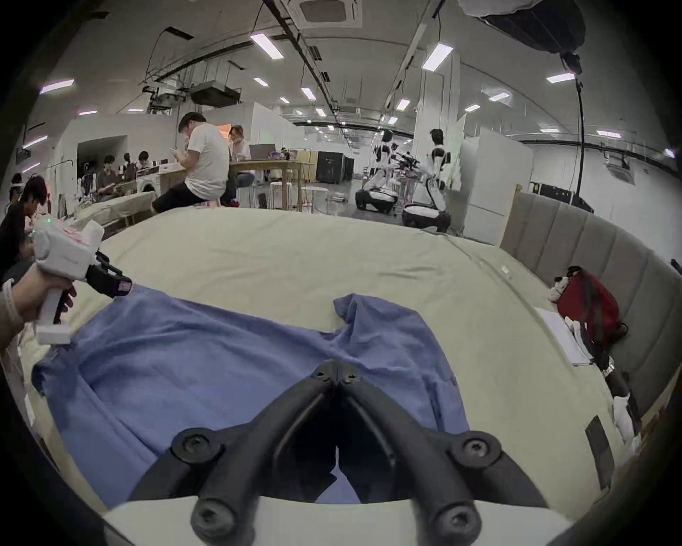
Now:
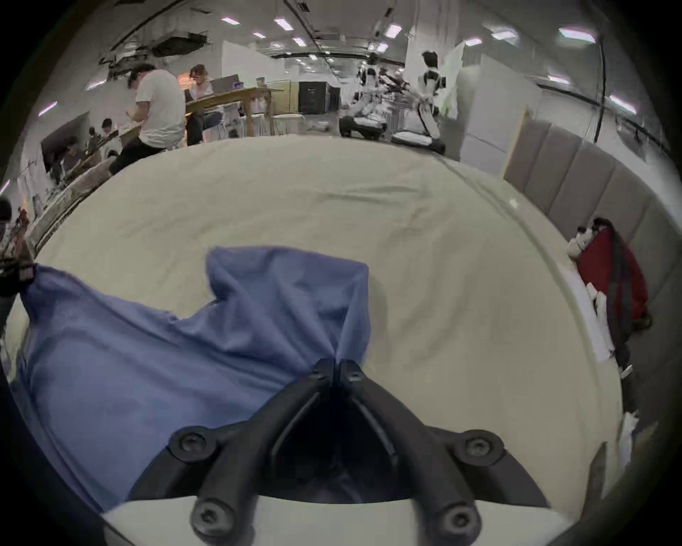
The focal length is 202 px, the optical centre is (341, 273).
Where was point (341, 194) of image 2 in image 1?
[391, 272]
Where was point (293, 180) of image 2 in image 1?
[357, 260]
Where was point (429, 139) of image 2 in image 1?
[437, 211]
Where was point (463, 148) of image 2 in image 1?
[466, 217]
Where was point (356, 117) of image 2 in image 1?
[371, 191]
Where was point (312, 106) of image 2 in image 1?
[329, 176]
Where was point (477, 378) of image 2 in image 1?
[480, 365]
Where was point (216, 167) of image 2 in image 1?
[288, 238]
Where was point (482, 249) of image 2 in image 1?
[479, 305]
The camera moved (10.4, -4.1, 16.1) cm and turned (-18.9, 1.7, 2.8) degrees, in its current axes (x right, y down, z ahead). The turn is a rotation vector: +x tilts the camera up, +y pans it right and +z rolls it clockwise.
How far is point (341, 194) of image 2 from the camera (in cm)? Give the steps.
Same point in image 1: (391, 272)
Lens distortion: small
Without the rotation = (391, 272) rotated by (18.9, -1.7, -2.8) degrees = (386, 200)
Parallax in x = 386 - 341 = 45 px
Pixels from centre = 386 - 341 = 45 px
Depth = (focal length * move right - pixels from centre * move ahead) / parallax = (202 * 10.4 - 45 * 16.1) / 45 = (2100.8 - 724.5) / 45 = 1376.3 / 45 = 30.6 cm
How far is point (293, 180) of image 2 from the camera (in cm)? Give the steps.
Same point in image 1: (357, 260)
Lens distortion: too large to triangulate
Estimated depth ~ 32.5 cm
